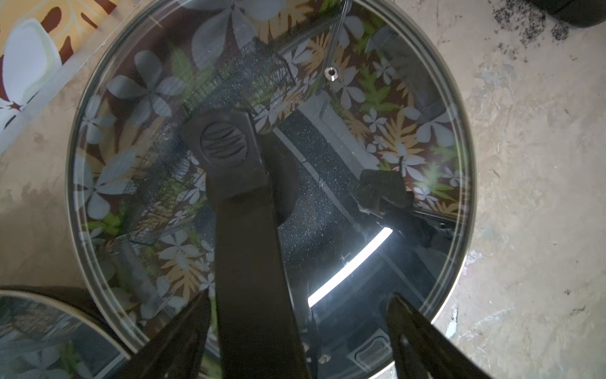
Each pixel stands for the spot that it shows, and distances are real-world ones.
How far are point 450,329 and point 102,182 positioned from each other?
363 mm

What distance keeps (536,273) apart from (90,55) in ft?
1.95

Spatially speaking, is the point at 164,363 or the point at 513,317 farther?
the point at 513,317

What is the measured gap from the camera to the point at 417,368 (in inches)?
3.04

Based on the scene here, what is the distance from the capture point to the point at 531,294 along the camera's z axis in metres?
0.23

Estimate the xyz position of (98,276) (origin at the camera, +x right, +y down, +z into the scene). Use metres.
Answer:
(-0.146, 0.061, 0.153)

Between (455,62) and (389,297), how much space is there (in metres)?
0.25

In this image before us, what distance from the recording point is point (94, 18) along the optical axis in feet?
0.91

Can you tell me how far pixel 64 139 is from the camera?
10.49 inches

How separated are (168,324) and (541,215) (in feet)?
1.15

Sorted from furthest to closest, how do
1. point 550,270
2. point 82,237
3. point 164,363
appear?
point 550,270
point 82,237
point 164,363

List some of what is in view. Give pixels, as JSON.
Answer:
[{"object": "pot lid", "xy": [376, 137]}]

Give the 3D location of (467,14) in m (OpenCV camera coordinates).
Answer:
(0.189, -0.182, 0.240)

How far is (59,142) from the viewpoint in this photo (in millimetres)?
267

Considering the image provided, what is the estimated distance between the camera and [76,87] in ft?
0.87

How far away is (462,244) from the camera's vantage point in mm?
158

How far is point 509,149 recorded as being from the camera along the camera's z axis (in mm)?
237

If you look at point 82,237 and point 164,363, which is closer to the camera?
point 164,363
